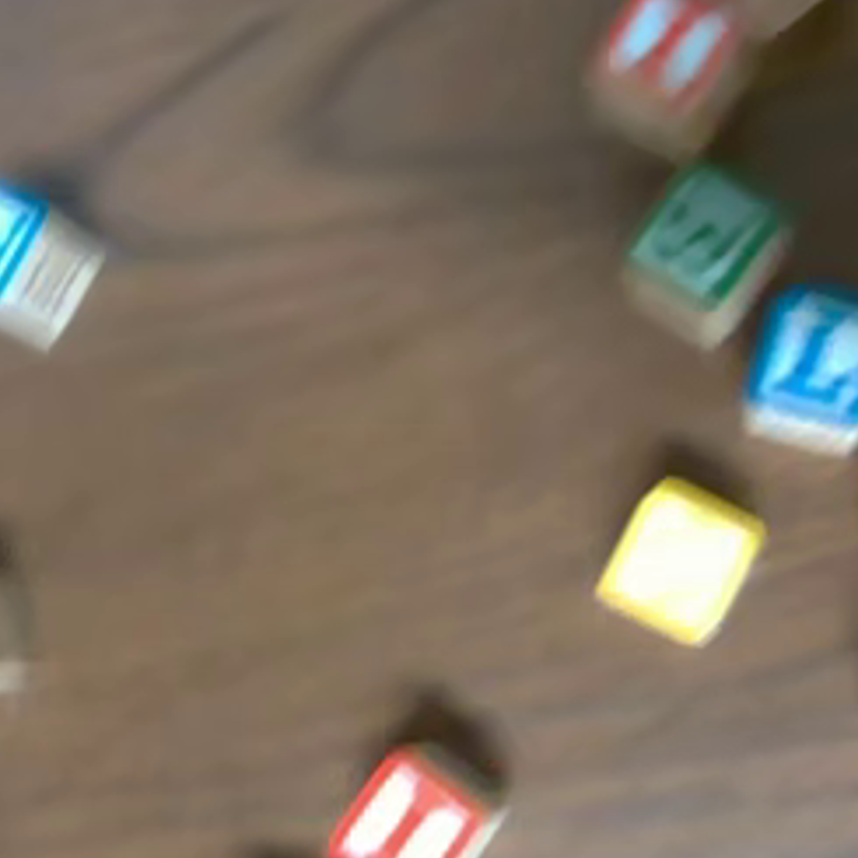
Query: If you guide a person sharing the camera's view toward the green block seen at (716, 222) by clock directions, with 12 straight ahead, is it closer to 9 o'clock or 3 o'clock?
Result: 3 o'clock
Query: If we cropped this photo down to only its right half, would the yellow-topped block seen at (674, 572) still be in it?
Result: yes
Query: Suppose the image is mirrored across its horizontal midline. Is the green block seen at (716, 222) then left or right of centre?
Result: right
